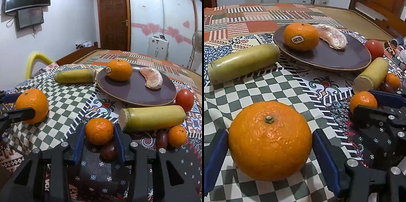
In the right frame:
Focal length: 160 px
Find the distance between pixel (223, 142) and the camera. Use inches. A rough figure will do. 4 in
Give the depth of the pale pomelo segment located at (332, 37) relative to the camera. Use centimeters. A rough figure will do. 31 cm
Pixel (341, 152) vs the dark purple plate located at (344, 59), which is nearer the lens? Pixel (341, 152)
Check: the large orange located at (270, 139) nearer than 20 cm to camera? Yes
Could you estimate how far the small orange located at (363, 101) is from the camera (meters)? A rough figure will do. 0.18 m
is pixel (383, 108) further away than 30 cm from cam No
